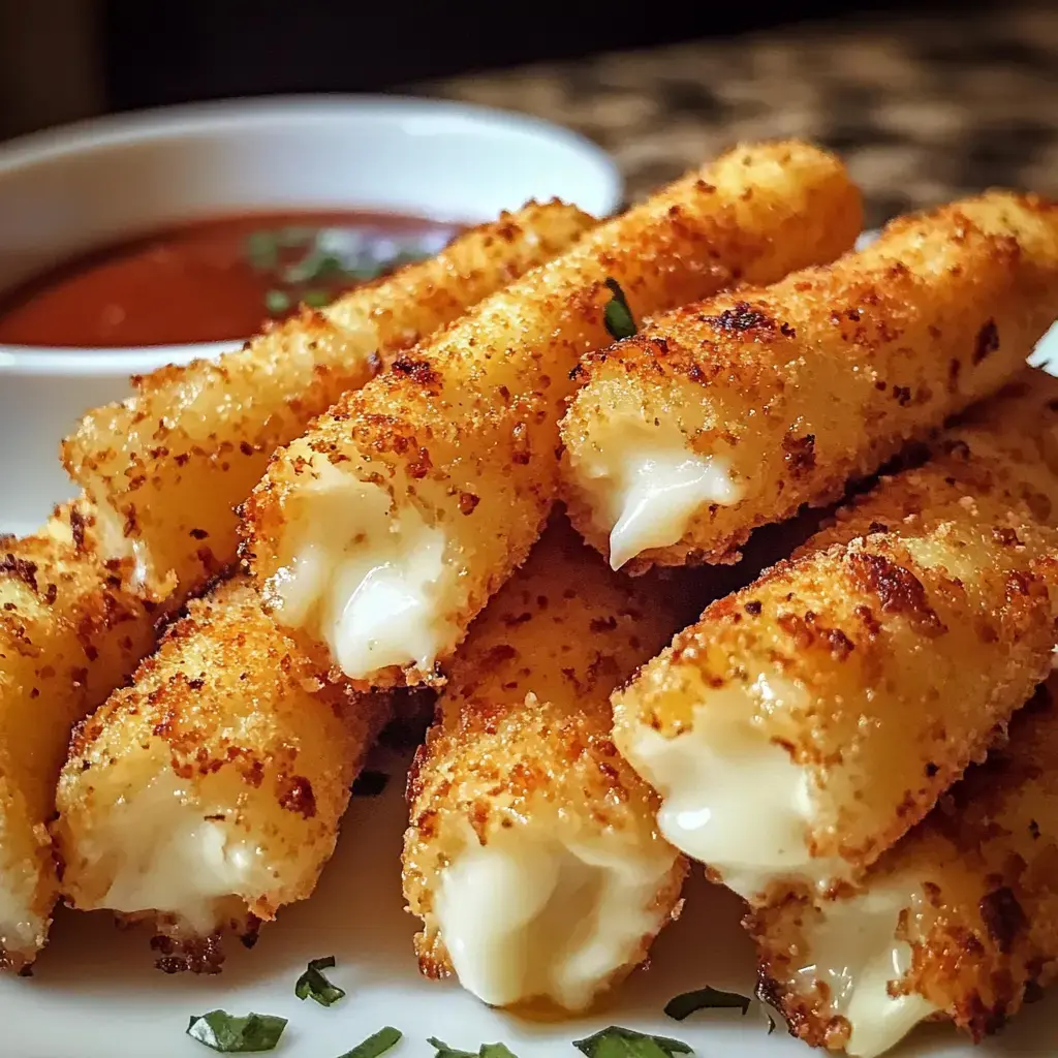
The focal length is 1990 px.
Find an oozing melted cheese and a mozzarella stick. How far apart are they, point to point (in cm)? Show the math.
Oozing melted cheese: at (548, 916), depth ≈ 17.4 cm
Mozzarella stick: at (497, 409), depth ≈ 18.5 cm
Offset across the image ≈ 4.5 cm
Depth offset = 18.5 - 17.4 = 1.1 cm
Total distance = √(offset across the image² + depth offset²) = √(4.5² + 1.1²) = 4.6 cm
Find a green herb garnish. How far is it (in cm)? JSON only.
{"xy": [236, 1031], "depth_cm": 17.2}
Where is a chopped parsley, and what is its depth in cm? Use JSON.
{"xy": [327, 260], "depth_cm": 31.0}
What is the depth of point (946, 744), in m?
0.165
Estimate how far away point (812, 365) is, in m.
0.186
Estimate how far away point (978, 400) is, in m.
0.204
